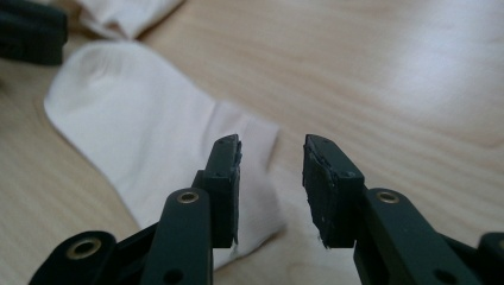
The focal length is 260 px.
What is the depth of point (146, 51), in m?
0.209
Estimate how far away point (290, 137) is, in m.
0.159
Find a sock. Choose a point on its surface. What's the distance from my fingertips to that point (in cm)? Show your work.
Where the fingertips would meet: pixel (271, 157), depth ≈ 11.2 cm
Sock: pixel (137, 119), depth ≈ 17.2 cm
Ahead = object depth − fingertip depth = 17.2 − 11.2 = 6.0 cm
Right of the fingertips ≈ -8.5 cm
Down from the fingertips ≈ -2.2 cm
Total distance = √(ahead² + right² + down²) = √(6.0² + (-8.5)² + (-2.2)²) = 10.6 cm
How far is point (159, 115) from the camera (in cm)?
17.3
